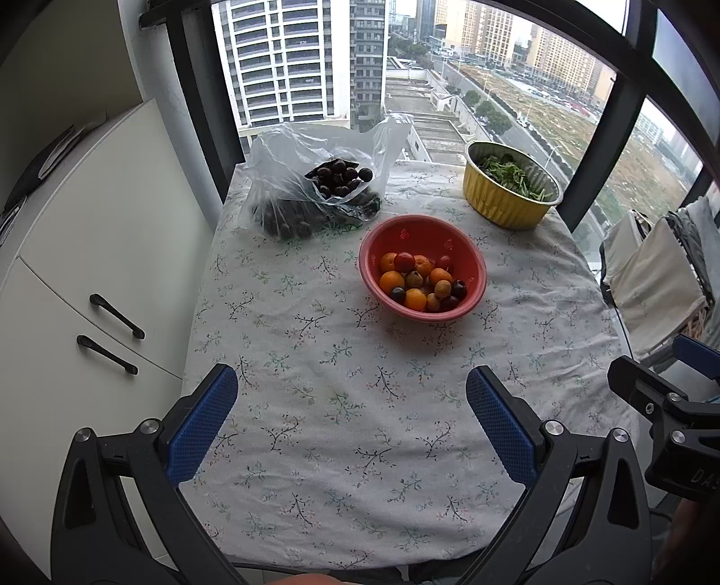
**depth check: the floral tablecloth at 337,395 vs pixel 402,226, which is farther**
pixel 402,226

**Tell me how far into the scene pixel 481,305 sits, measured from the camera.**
42.5 cm

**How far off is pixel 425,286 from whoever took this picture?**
42.8 cm

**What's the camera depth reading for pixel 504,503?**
25.6 cm

